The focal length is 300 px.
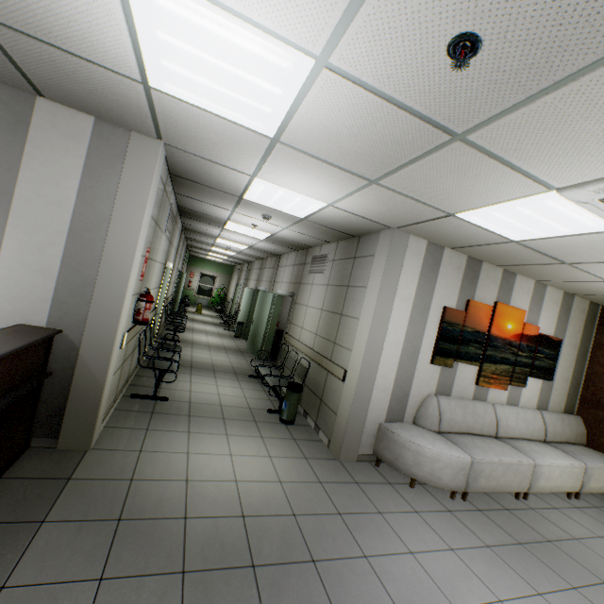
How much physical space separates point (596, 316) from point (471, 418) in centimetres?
370

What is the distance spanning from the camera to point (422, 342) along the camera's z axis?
4.51 meters

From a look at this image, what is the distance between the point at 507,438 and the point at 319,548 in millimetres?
3957

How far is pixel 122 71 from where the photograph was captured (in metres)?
2.11

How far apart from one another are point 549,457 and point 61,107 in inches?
293

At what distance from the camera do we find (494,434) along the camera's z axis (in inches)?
189

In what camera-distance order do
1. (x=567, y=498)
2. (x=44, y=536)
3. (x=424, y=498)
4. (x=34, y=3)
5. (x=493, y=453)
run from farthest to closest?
(x=567, y=498)
(x=493, y=453)
(x=424, y=498)
(x=44, y=536)
(x=34, y=3)

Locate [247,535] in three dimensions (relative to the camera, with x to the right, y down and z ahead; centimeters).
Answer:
(-46, 196, 254)

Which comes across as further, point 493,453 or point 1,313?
point 493,453

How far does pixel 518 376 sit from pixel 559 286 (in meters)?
1.69

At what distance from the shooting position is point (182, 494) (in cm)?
284

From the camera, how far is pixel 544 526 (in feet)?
12.3

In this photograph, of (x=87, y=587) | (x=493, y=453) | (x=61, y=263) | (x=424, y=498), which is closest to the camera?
(x=87, y=587)

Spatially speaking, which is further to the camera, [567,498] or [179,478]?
[567,498]

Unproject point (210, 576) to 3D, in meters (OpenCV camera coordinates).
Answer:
(-0.64, 1.92, 2.11)

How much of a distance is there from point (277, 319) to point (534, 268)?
6307 millimetres

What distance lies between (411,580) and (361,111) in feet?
11.7

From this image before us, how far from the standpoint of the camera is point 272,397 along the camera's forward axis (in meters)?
6.05

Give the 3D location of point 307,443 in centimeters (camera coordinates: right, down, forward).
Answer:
(8, 208, 446)

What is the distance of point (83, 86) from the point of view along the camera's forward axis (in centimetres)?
242

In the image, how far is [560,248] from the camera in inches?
136

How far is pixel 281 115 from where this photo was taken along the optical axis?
218 centimetres

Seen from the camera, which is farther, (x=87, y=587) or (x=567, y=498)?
(x=567, y=498)
